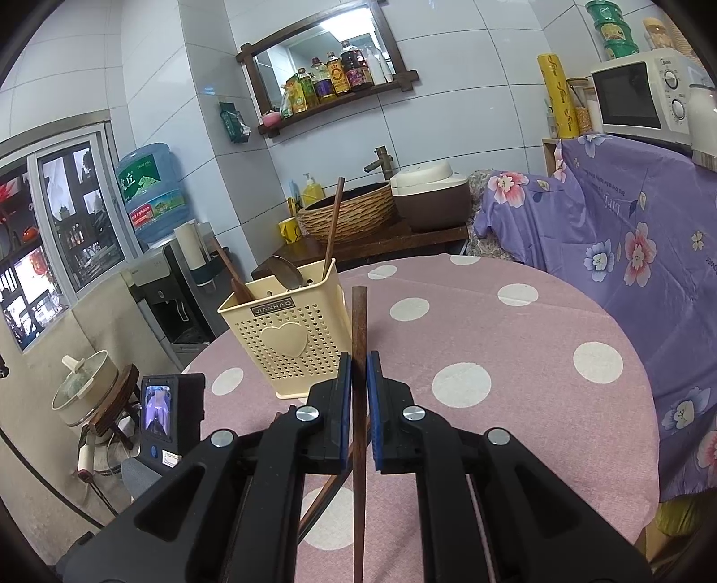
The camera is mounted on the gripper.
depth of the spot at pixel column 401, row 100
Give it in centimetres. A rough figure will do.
98 centimetres.
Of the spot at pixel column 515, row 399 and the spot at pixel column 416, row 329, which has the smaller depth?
The spot at pixel column 515, row 399.
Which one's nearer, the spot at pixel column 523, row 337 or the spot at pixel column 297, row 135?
The spot at pixel column 523, row 337.
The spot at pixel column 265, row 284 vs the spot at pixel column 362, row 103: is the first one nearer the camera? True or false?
True.
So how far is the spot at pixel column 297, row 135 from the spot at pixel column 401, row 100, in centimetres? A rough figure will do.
51 centimetres.
